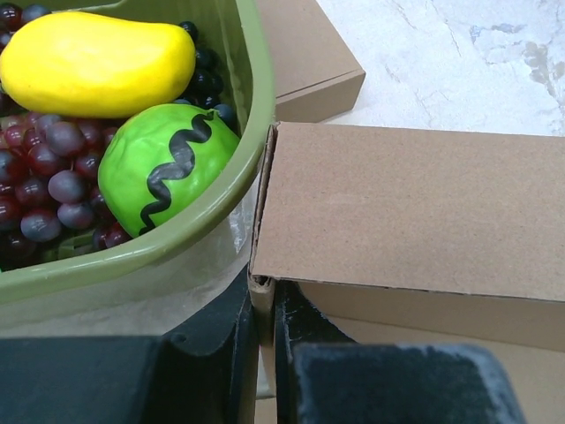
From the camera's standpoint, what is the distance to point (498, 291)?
0.093 metres

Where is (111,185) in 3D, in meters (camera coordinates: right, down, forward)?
(-0.086, -0.015, 0.166)

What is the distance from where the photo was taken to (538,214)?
0.342 feet

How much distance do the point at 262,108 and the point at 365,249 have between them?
0.068 metres

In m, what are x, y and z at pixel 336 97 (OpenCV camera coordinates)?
(0.043, -0.104, 0.305)

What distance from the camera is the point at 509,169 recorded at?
11.3 cm

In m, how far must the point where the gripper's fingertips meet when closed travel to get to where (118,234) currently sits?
0.126

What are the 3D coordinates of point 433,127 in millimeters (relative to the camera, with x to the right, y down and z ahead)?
(143, -85, 335)

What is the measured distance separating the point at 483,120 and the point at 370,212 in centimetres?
30.5

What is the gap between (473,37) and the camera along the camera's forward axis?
1.247ft

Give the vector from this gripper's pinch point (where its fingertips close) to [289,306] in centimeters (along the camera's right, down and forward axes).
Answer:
(0.8, 0.2, -5.0)

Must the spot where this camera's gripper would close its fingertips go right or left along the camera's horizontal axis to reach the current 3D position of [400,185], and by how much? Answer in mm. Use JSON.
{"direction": "right", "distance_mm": 44}

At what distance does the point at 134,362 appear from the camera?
40 mm

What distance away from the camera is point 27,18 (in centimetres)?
24.8

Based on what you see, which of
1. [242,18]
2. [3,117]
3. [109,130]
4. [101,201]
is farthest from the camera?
[3,117]

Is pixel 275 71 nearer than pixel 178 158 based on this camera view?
No

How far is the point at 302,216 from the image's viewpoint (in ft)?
0.345

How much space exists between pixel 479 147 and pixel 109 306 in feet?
0.843

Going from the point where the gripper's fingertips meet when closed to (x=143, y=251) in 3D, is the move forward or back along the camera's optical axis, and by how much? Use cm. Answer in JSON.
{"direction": "back", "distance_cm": 3.7}

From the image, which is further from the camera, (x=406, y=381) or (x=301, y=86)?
(x=301, y=86)

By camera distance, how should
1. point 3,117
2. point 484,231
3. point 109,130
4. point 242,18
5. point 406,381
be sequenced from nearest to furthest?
1. point 406,381
2. point 484,231
3. point 242,18
4. point 109,130
5. point 3,117

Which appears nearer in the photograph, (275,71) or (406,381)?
(406,381)

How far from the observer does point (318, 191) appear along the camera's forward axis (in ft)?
0.360

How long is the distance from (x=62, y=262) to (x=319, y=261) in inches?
3.20

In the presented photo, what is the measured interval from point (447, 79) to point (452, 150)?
288 mm

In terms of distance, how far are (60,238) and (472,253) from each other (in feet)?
0.859

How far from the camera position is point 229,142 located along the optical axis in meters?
0.181
